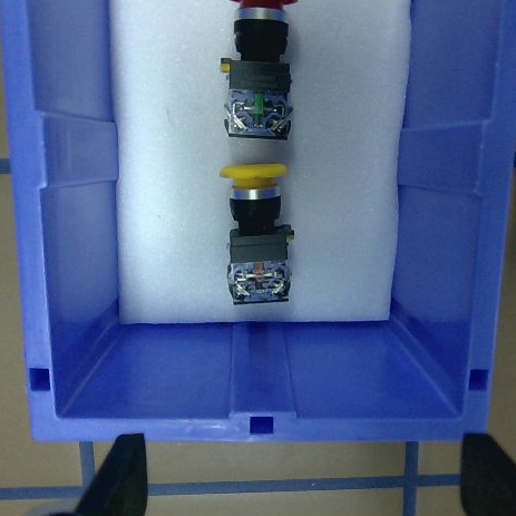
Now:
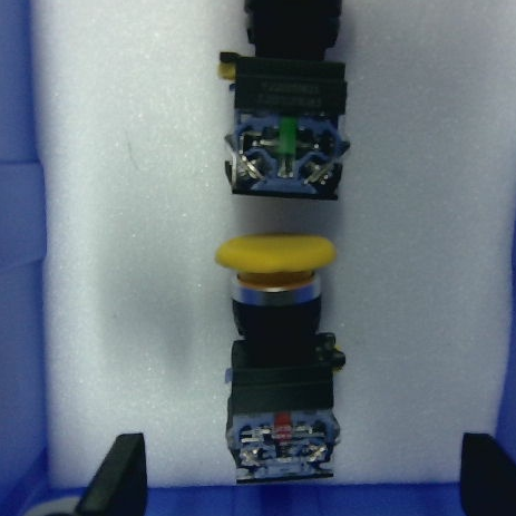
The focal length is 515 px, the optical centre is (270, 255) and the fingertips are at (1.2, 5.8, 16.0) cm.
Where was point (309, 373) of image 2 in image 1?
[273, 239]
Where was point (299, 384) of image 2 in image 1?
[268, 245]
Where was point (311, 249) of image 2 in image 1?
[274, 167]
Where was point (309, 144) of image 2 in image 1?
[271, 108]
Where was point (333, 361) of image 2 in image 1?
[287, 233]
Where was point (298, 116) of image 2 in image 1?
[264, 93]
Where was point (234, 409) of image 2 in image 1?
[232, 260]
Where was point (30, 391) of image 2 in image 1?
[109, 262]
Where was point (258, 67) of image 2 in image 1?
[241, 66]
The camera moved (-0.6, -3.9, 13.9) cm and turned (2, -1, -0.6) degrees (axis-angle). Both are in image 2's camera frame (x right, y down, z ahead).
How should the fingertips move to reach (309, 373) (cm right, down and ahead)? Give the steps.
Same point in image 1: (273, 239)
Lens distortion: small
Without the rotation = (273, 239) rotated by (-2, 1, 0.6) degrees = (282, 257)
Parallax in y = 257 - 373 = -116 px
Pixels from centre = 257 - 255 = 2 px
Depth = (focal length * move down - pixels from centre * move ahead) / parallax = (515 * (-3.9) - 2 * 13.9) / (-116) = (-2008.5 - 27.8) / (-116) = -2036.3 / (-116) = 17.6 cm
Right of the camera = (x - centre x) * depth / focal length = (309 - 270) * 17.6 / 515 = 1.3 cm
Down from the camera = (y - centre y) * depth / focal length = (373 - 255) * 17.6 / 515 = 4.0 cm
Offset = (right, down, depth) - fingertips = (1.3, 4.0, 17.6) - (1.2, 5.8, 16.0) = (0.1, -1.8, 1.6) cm
Between the fingers? no
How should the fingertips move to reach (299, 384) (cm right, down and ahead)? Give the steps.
Same point in image 1: (268, 245)
Lens distortion: small
Without the rotation = (268, 245) rotated by (-2, 1, 0.6) degrees = (277, 263)
Parallax in y = 263 - 384 = -121 px
Pixels from centre = 263 - 255 = 8 px
Depth = (focal length * move down - pixels from centre * move ahead) / parallax = (515 * (-3.9) - 8 * 13.9) / (-121) = (-2008.5 - 111.2) / (-121) = -2119.7 / (-121) = 17.5 cm
Right of the camera = (x - centre x) * depth / focal length = (299 - 270) * 17.5 / 515 = 1.0 cm
Down from the camera = (y - centre y) * depth / focal length = (384 - 255) * 17.5 / 515 = 4.4 cm
Offset = (right, down, depth) - fingertips = (1.0, 4.4, 17.5) - (1.2, 5.8, 16.0) = (-0.2, -1.4, 1.5) cm
Between the fingers? no
